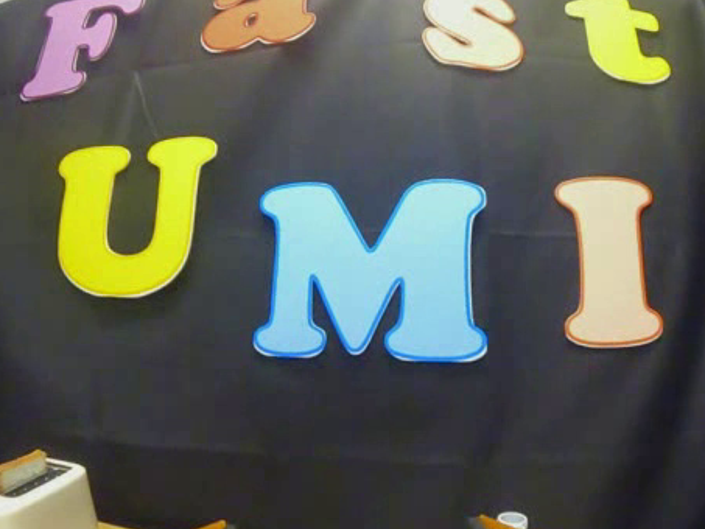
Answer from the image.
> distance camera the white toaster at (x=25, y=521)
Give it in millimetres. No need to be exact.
439 mm.
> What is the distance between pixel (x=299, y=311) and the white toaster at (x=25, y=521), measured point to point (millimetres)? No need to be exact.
497 mm.
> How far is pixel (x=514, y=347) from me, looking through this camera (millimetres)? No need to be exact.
677 mm.
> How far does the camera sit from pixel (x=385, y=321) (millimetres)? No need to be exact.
705 mm.
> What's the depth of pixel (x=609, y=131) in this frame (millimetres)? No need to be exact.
722 mm.
